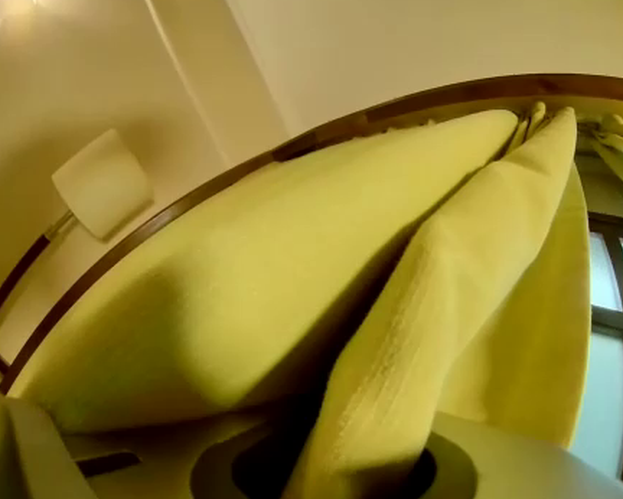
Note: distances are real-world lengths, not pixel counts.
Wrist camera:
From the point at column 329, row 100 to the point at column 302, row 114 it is 0.31 m.
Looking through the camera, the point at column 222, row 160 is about 1.56 m away.
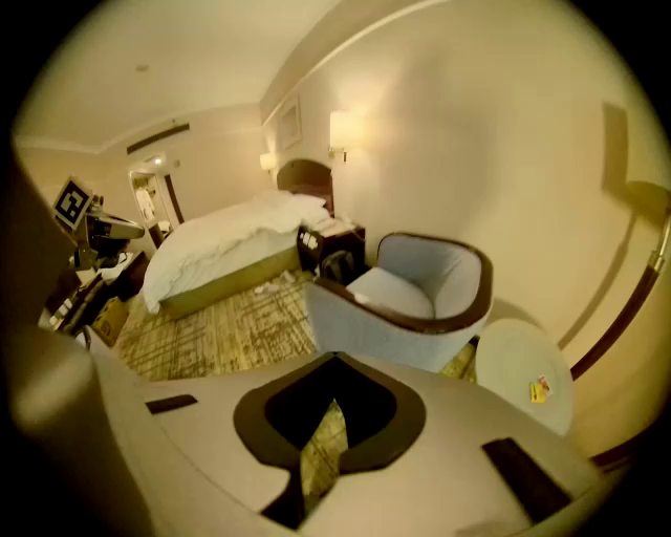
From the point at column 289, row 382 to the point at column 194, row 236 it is 1.82 m.
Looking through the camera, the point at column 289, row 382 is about 0.07 m away.
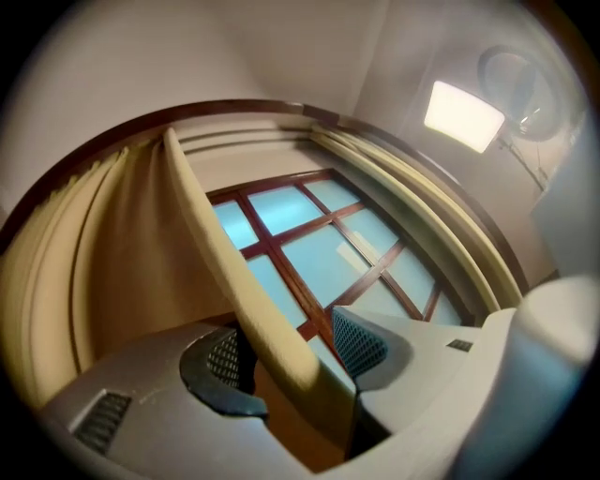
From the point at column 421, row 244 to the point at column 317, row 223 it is 0.55 m.
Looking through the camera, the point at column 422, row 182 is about 0.53 m away.
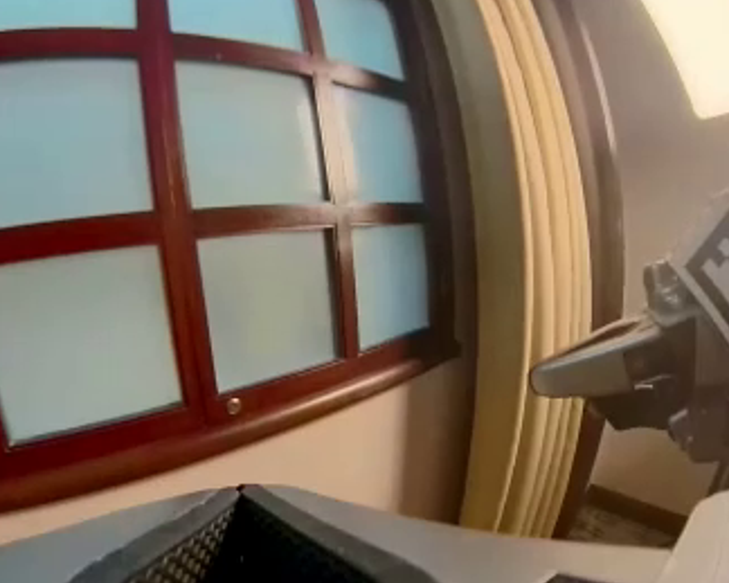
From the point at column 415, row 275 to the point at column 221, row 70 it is 0.53 m.
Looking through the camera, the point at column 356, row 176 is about 0.62 m away.
